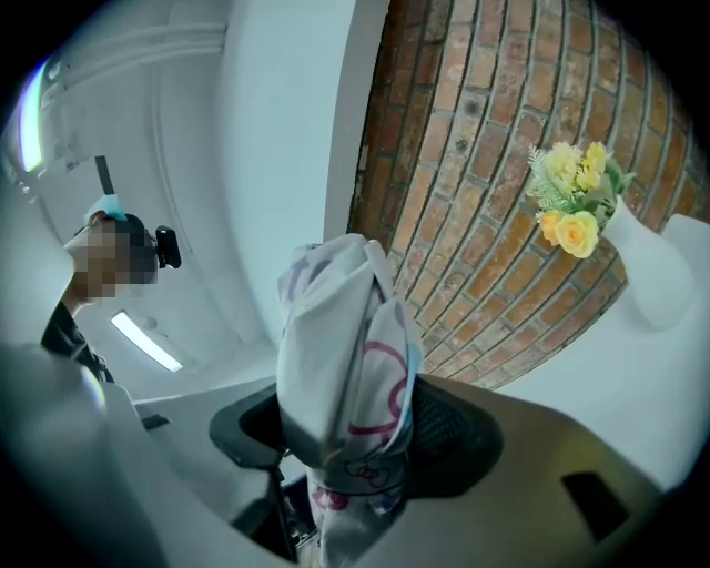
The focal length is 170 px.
the spot at column 476, row 275 observed depth	13.5 in
the umbrella near column 344, row 333 depth from viewpoint	2.6 in
depth at the spot at column 335, row 178	14.3 in
depth at the spot at column 235, row 316	87.7 in
deeper of the spot at column 222, row 375 and the spot at column 255, row 286	the spot at column 222, row 375
the spot at column 335, row 178 → the umbrella near column 344, row 333 length	16.3 in
farther target (the spot at column 465, row 276, the spot at column 244, row 307)	the spot at column 244, row 307
distance the spot at column 476, row 275 to the spot at column 465, row 276	1.1 in
